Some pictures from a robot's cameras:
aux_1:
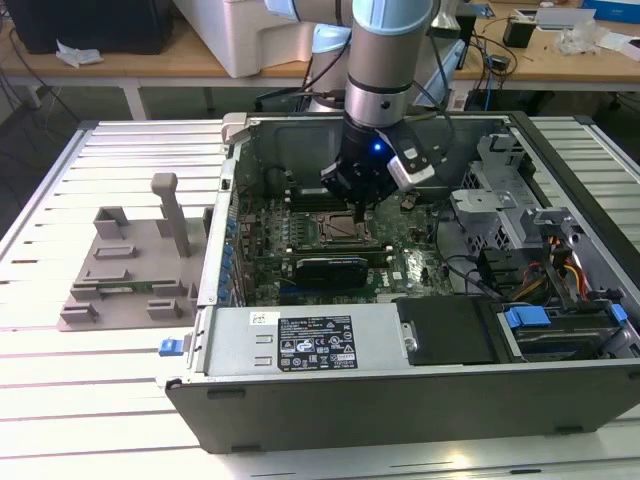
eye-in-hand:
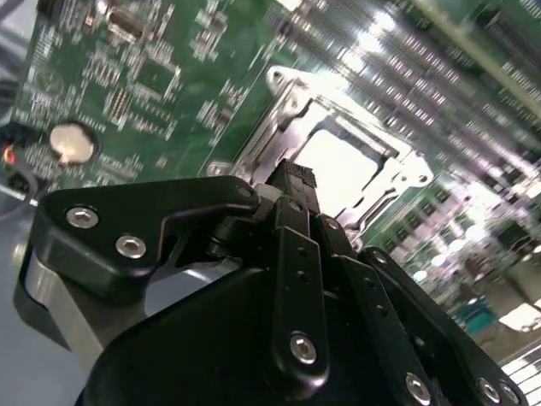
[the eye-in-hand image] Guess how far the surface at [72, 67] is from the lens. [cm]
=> ~14.9 cm.
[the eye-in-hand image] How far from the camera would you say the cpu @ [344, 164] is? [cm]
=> ~16.9 cm.
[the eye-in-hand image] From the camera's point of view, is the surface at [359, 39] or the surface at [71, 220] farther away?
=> The surface at [359, 39].
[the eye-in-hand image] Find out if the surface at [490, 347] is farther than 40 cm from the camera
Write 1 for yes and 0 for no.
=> 0
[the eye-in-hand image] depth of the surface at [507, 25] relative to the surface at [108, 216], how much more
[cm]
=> ~5.7 cm.
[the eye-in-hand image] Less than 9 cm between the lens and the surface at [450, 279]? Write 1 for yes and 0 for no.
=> 0
